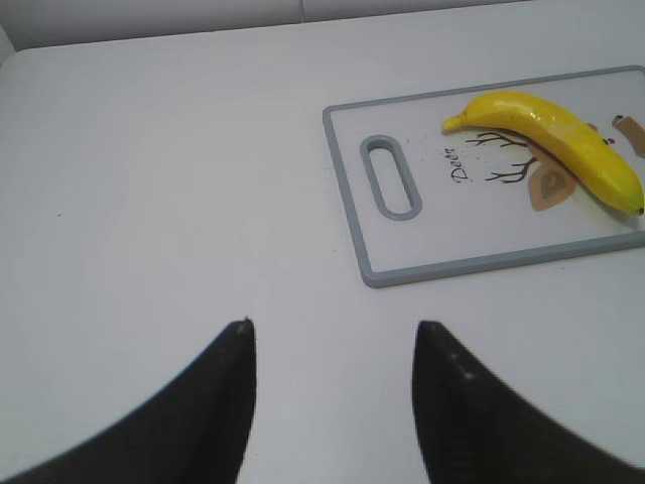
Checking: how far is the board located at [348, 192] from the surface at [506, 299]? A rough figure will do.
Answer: 6 inches.
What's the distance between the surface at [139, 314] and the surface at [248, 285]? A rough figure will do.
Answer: 3 inches.
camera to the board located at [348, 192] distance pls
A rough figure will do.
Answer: 18 inches.
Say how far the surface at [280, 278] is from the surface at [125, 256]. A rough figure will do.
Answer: 5 inches.
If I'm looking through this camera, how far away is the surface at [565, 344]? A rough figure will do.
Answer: 14 inches.
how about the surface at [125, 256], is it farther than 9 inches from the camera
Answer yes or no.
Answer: Yes.
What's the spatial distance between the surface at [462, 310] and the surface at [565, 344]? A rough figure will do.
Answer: 3 inches.
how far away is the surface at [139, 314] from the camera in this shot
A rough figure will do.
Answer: 15 inches.
